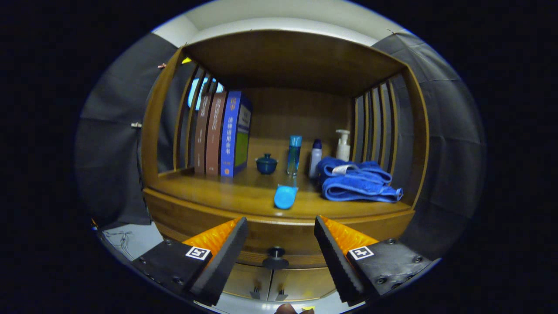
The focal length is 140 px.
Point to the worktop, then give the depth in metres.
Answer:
(244, 198), 0.236 metres

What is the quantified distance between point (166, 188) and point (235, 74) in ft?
1.432

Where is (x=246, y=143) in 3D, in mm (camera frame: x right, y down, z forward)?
(-124, -77, 487)

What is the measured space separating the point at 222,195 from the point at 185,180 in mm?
129

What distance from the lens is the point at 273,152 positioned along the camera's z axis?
518 mm

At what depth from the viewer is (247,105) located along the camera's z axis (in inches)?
16.49

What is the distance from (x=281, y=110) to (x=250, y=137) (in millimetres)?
167

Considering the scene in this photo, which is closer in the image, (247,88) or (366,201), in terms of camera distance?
(366,201)

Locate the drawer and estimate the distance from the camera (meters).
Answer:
[279,237], 0.177 meters

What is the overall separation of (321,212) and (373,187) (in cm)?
11.9

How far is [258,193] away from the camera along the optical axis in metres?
0.267

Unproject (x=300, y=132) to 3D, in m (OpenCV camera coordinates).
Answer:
(0.066, -0.126, 0.513)

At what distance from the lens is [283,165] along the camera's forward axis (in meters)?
0.519

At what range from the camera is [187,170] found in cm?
32.7

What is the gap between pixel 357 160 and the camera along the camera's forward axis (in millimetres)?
479

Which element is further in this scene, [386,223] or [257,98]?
[257,98]

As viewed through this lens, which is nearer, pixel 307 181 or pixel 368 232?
pixel 368 232

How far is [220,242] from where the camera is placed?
8.8cm

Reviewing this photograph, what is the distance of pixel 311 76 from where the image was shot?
1.227ft
